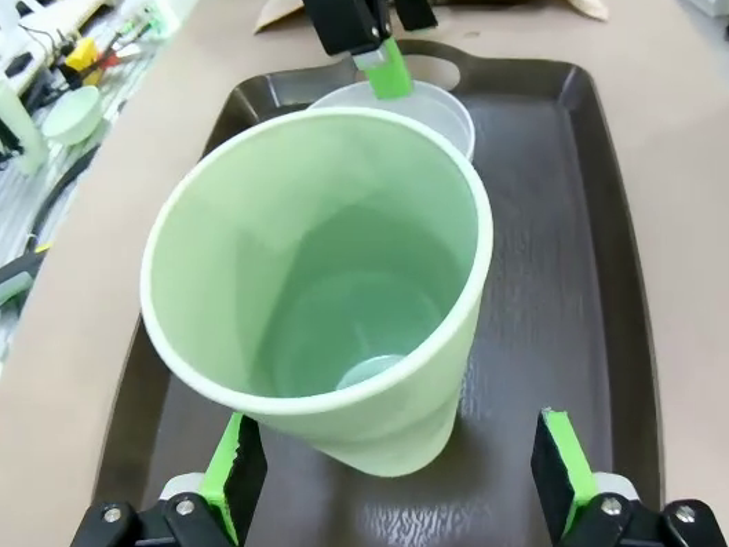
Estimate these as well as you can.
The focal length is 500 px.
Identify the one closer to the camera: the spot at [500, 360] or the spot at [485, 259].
spot at [485, 259]
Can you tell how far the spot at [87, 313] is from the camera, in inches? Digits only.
13.1
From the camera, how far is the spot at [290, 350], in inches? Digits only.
7.8
